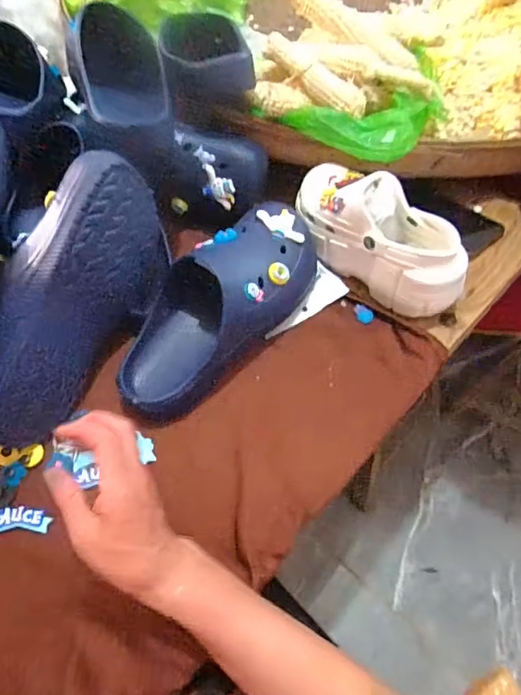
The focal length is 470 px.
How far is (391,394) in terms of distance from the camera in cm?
49.4

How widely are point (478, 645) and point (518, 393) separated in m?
0.502

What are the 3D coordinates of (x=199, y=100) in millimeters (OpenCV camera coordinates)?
(-76, -306, 588)

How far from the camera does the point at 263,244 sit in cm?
53.9

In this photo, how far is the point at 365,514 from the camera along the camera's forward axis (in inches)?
40.51

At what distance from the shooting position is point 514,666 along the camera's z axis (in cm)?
86.6

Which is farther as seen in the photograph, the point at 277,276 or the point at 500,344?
the point at 500,344

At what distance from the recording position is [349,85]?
1.908 ft

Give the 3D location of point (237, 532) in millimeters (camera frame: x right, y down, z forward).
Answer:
(-21, 170, 436)

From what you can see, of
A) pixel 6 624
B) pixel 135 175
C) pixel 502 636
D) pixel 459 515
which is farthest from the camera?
pixel 459 515

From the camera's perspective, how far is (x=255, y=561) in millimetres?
420

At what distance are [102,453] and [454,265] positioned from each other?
15.40 inches

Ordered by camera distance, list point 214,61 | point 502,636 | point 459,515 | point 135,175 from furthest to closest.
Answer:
point 459,515
point 502,636
point 214,61
point 135,175

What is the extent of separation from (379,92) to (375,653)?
933mm

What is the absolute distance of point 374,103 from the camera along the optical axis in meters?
0.645

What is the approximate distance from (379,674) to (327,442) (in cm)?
61.7

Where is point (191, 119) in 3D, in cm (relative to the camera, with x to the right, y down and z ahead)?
(-8.7, -28.9, 59.9)

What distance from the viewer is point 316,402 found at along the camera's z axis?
19.88 inches

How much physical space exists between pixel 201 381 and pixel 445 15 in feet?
2.847

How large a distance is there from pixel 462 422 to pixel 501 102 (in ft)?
2.252

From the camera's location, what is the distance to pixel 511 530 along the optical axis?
993mm

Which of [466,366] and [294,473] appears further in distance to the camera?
[466,366]

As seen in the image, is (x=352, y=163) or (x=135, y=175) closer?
(x=135, y=175)
